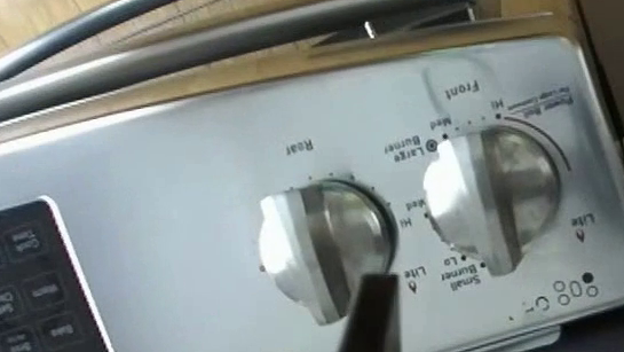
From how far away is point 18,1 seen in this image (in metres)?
1.340

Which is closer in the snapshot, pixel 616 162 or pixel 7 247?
pixel 616 162

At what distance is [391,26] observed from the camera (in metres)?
0.451

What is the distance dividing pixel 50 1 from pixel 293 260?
109.5cm

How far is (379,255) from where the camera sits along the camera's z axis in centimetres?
34.1

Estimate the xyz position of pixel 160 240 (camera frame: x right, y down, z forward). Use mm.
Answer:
(-64, 28, 383)

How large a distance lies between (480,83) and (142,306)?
18.2 cm

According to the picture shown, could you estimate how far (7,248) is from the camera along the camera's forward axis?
40.5 centimetres

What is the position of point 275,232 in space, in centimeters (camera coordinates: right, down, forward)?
(-1.4, 2.3, 34.4)

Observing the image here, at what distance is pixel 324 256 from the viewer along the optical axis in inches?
13.11

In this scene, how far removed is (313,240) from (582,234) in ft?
0.350

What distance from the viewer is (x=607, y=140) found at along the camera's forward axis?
0.313 meters

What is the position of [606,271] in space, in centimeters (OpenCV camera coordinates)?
(11.8, 3.8, 32.3)

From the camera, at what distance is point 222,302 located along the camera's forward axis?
0.381 m

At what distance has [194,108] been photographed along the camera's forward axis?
1.202 ft

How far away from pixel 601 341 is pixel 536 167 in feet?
0.271

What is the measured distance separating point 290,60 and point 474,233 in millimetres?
113

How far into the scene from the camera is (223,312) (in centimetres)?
38.2

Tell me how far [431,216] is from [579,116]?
0.234 ft

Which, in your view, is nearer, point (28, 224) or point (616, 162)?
point (616, 162)
